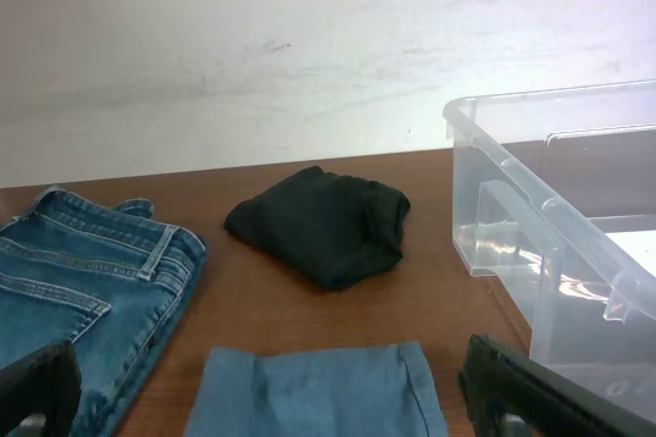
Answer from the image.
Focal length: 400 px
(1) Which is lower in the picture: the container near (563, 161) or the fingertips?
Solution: The fingertips.
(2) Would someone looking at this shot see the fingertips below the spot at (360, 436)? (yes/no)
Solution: No.
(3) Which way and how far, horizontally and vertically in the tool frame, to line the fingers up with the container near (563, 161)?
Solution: Right 0.27 metres, down 0.04 metres.
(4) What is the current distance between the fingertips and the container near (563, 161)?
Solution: About 0.39 metres.
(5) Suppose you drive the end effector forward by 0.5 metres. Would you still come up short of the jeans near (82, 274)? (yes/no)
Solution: No.
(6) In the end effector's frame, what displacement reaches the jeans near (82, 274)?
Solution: Left 0.17 metres, down 0.13 metres, forward 0.22 metres.
